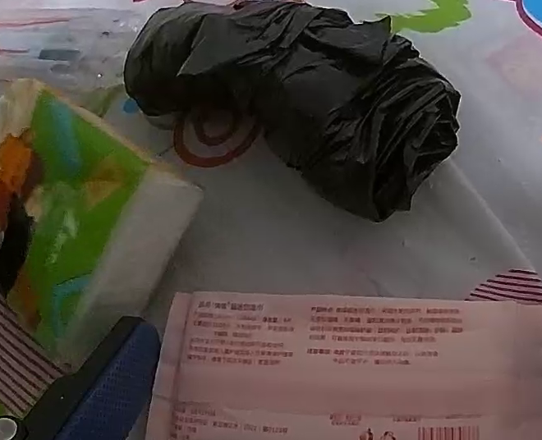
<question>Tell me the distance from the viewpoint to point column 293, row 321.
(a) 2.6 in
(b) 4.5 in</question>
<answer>b</answer>
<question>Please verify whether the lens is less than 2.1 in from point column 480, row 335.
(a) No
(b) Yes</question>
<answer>a</answer>
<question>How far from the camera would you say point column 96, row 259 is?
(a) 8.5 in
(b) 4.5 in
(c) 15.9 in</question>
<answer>b</answer>
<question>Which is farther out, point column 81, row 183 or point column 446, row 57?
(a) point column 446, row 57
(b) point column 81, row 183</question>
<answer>a</answer>
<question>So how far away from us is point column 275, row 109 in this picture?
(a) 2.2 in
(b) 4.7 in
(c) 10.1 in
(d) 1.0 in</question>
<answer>b</answer>
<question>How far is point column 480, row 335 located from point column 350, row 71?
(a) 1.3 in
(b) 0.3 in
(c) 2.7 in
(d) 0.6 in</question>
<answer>c</answer>
